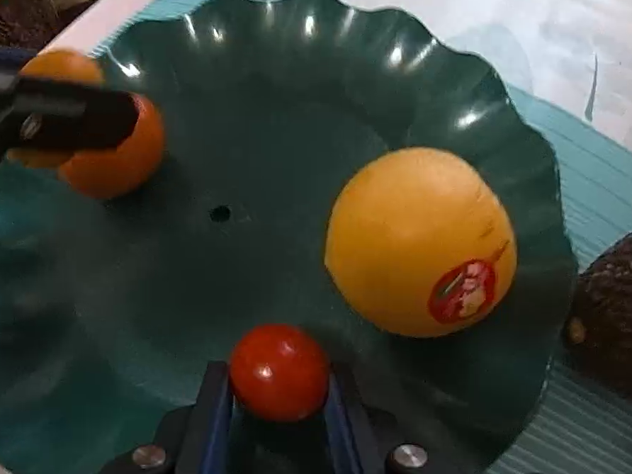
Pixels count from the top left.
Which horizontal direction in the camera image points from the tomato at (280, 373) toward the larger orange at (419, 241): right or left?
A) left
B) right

B) right

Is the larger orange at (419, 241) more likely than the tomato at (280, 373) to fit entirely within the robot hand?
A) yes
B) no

B) no

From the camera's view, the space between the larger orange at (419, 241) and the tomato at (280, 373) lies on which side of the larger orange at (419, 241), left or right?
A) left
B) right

A) left

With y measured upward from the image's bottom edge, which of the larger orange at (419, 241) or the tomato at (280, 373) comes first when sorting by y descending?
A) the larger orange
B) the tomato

A) the larger orange

